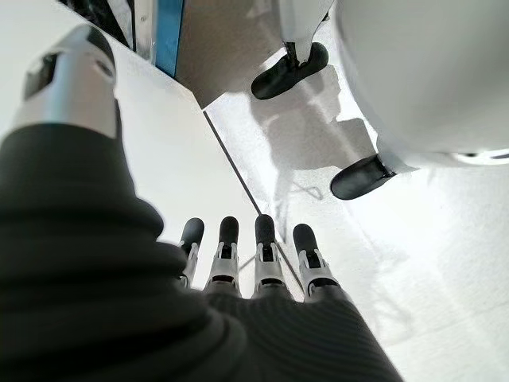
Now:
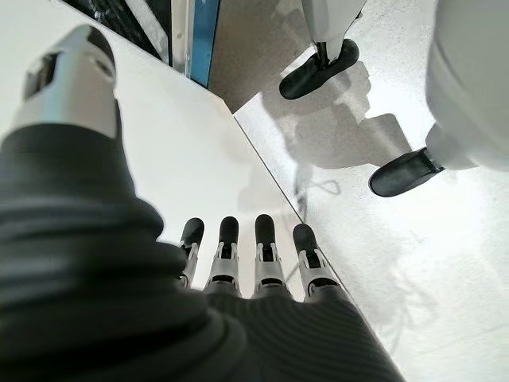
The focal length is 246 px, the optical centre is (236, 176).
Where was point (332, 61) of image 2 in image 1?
[301, 63]
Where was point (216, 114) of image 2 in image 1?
[182, 105]
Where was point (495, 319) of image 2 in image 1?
[439, 320]
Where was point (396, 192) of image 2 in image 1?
[354, 196]
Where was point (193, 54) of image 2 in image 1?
[159, 39]
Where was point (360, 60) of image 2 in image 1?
[330, 63]
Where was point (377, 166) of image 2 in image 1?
[339, 169]
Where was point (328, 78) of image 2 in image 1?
[299, 80]
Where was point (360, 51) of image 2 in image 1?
[330, 55]
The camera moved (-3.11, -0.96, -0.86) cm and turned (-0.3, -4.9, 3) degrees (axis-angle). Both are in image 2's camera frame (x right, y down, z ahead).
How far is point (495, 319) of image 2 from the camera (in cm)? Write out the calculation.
Match in image 1: (439, 320)
Lens distortion: too large to triangulate
Depth by eye ≈ 43.1 cm
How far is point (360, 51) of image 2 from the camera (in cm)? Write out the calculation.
Match in image 1: (330, 55)
Lens distortion: small
With the camera's turn undone = (330, 55) rotated by (0.3, 4.9, -3) degrees = (348, 43)
Parallax in x = 348 − 360 = -12 px
Pixels from centre = 348 − 236 = 112 px
Depth = (focal length × move right − pixels from centre × move ahead) ÷ parallax = (246 × (-3.11) − 112 × (-0.86)) ÷ (-12) = (-765.06 − (-96.32)) ÷ (-12) = -668.74 ÷ (-12) = 55.7 cm
